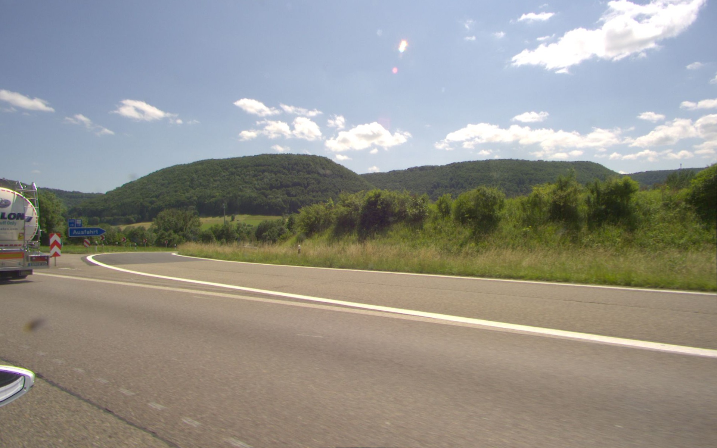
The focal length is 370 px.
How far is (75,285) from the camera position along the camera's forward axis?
36.3ft

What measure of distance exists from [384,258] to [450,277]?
4058mm

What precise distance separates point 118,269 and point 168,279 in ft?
19.7

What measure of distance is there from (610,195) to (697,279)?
16137mm

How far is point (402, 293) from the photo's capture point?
925 centimetres

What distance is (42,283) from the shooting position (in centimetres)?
1146

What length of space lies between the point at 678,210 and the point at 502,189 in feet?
33.4

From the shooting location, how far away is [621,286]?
1034cm

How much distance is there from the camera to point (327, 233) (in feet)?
113

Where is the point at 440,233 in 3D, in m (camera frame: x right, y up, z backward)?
(6.30, -0.19, -28.19)

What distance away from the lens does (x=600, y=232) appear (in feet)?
73.7

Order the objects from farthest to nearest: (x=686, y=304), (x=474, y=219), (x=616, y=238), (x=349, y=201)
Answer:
(x=349, y=201) > (x=474, y=219) > (x=616, y=238) > (x=686, y=304)

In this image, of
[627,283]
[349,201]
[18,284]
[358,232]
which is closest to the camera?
[627,283]

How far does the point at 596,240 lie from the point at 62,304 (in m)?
25.1

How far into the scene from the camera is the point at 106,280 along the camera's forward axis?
12.1 meters

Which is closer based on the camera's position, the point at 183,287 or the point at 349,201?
the point at 183,287

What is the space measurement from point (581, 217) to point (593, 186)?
2.08m

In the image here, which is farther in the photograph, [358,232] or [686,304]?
[358,232]

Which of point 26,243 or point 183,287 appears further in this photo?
point 26,243

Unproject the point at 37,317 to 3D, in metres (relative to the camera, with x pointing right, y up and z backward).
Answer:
(-5.88, -1.52, -6.71)

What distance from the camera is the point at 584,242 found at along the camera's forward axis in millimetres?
22077

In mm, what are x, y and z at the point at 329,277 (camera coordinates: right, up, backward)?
(-1068, -1602, -13125)

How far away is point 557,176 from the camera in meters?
25.8
